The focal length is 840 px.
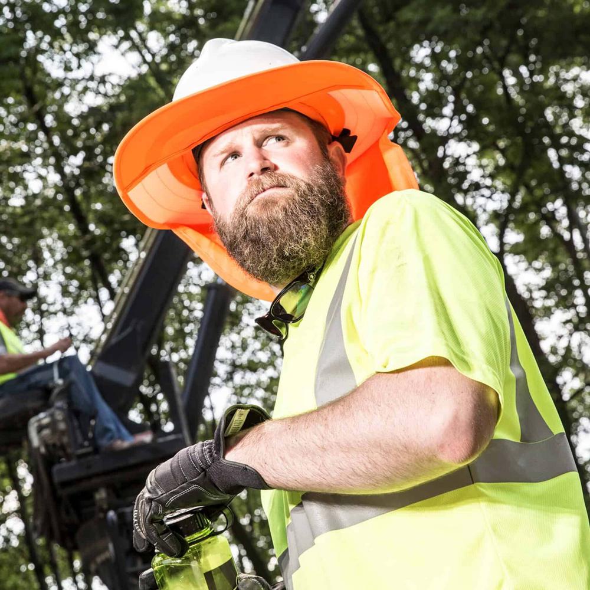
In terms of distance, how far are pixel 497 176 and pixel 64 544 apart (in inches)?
383

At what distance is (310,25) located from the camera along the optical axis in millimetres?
13508

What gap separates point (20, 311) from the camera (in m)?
8.02

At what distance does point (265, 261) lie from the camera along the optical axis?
2.18 metres

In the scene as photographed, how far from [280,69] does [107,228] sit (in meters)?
13.0

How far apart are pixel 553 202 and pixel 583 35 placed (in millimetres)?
3295

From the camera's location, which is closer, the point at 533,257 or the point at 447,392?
the point at 447,392

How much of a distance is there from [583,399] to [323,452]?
55.8ft

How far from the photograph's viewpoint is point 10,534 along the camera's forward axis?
21797 mm

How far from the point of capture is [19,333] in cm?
1833

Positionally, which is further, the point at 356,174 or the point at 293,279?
the point at 356,174

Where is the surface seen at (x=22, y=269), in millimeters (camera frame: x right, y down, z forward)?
(-4847, -456, 14922)

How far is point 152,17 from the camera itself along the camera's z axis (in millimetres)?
12922

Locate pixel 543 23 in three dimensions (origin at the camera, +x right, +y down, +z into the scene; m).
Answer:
(3.32, -3.62, 11.20)

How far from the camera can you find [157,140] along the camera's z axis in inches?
102

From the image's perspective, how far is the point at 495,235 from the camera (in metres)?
15.7

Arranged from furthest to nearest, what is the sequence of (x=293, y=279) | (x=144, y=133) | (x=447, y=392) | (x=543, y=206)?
(x=543, y=206) > (x=144, y=133) > (x=293, y=279) > (x=447, y=392)

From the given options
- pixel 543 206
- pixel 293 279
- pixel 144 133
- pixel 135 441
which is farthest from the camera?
pixel 543 206

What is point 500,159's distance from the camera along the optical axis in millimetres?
16062

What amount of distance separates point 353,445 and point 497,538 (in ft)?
0.96

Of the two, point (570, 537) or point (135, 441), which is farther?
point (135, 441)

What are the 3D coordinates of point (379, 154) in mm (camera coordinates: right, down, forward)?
(257, -425, 2549)

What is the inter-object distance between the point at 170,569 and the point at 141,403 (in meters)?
15.1
